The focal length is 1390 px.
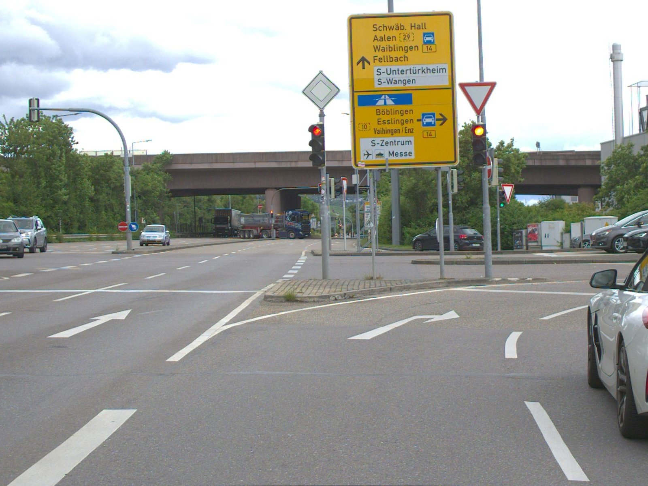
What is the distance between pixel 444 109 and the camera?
96.0 ft

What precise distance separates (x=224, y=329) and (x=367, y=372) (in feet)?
16.6

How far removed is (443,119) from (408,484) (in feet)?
72.1

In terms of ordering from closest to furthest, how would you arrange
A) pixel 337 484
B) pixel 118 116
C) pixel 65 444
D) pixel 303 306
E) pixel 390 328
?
1. pixel 337 484
2. pixel 65 444
3. pixel 390 328
4. pixel 303 306
5. pixel 118 116

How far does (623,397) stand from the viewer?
9885mm

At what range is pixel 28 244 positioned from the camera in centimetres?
5148

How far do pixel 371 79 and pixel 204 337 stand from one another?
46.6 ft

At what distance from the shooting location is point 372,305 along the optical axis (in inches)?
884

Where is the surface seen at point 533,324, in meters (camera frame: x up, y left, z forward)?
(-1.07, -2.77, 18.29)

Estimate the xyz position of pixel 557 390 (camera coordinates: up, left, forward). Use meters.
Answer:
(-1.22, -1.94, 11.54)

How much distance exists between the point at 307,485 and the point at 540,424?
2.66 m

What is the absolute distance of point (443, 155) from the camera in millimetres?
29214

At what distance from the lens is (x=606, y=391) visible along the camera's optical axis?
11008 mm

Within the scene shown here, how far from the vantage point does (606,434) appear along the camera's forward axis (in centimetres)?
943

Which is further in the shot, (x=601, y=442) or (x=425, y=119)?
(x=425, y=119)

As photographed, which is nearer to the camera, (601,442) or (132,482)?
(132,482)

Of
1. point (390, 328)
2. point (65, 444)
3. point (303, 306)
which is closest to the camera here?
point (65, 444)

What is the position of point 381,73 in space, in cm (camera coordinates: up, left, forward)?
(357, -122, 2933)

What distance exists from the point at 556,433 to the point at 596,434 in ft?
0.88

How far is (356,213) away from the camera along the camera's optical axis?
6206 centimetres

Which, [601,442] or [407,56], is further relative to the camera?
[407,56]

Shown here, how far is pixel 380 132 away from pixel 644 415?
828 inches

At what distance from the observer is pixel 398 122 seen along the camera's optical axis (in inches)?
1154
